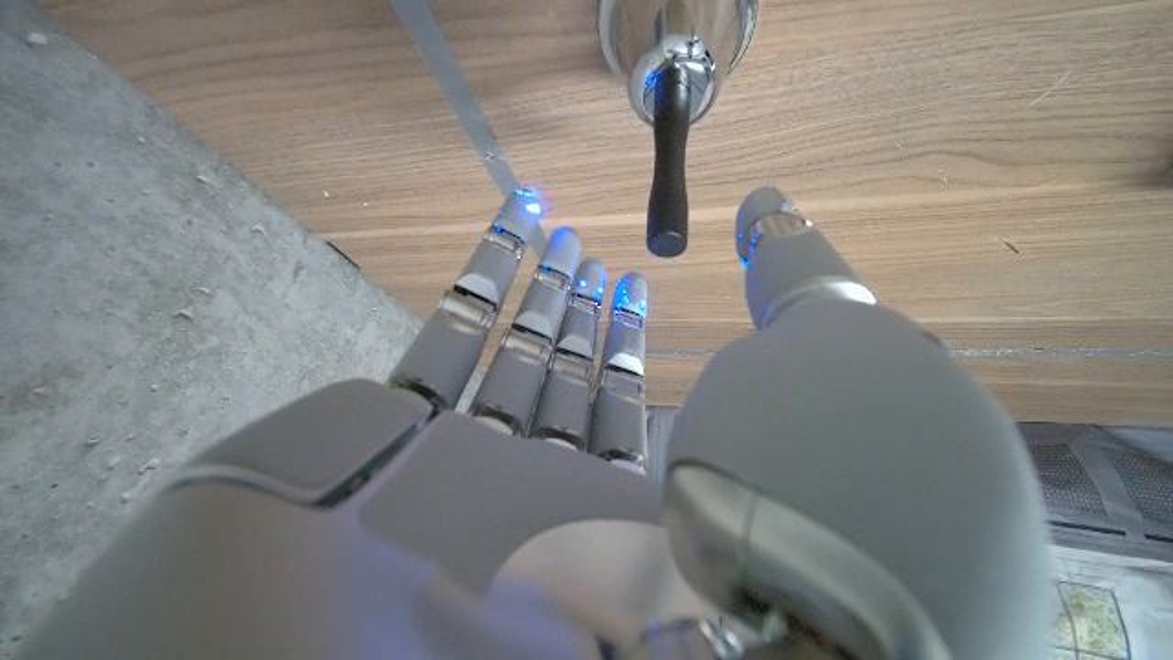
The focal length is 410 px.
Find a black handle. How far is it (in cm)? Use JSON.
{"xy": [669, 162], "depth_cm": 15.9}
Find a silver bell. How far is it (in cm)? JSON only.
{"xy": [677, 28], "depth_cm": 17.2}
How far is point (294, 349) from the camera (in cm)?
38.5
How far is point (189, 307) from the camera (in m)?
0.306
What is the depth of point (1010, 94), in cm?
21.5
